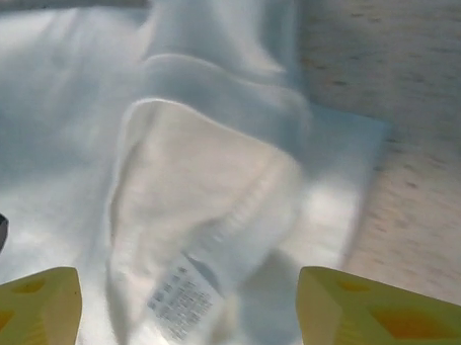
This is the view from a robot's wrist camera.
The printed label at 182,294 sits 16.5 centimeters from the camera.
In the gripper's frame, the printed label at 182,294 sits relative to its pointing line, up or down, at 5.9 centimeters down.
